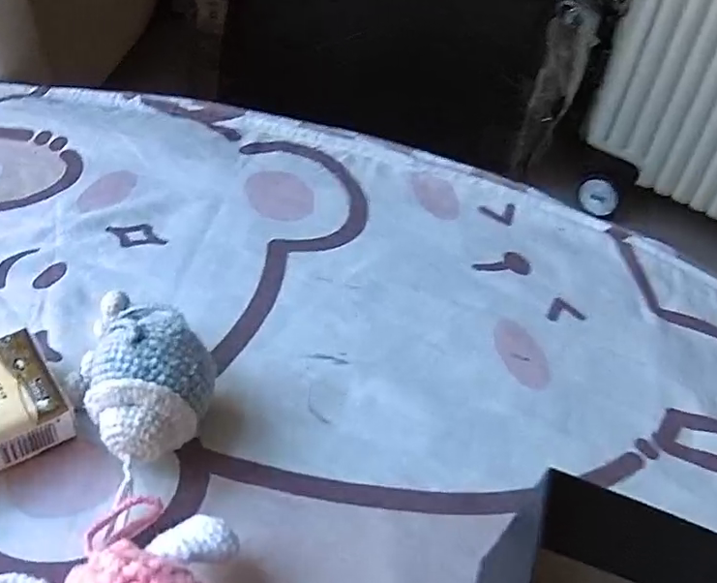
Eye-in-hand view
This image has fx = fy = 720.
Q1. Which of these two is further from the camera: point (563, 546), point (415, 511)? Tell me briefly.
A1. The farther one is point (415, 511).

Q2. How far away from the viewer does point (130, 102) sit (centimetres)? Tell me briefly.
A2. 50.5 cm.

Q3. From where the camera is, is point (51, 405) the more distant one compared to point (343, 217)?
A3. nope

